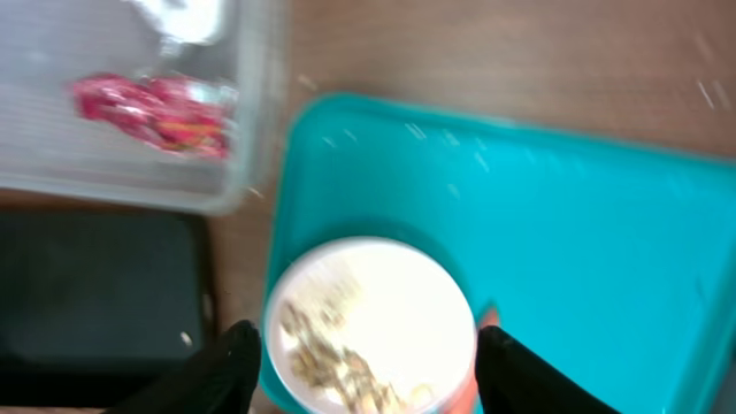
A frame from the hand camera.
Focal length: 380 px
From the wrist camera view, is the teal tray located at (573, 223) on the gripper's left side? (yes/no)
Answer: No.
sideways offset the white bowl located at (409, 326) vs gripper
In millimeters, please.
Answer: 38 to the right
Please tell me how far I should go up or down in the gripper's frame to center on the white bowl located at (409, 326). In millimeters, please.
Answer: 176 down
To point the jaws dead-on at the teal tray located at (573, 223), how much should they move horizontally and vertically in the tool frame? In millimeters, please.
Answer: 179 to the right, 84 down
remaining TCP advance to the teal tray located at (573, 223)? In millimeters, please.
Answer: 217
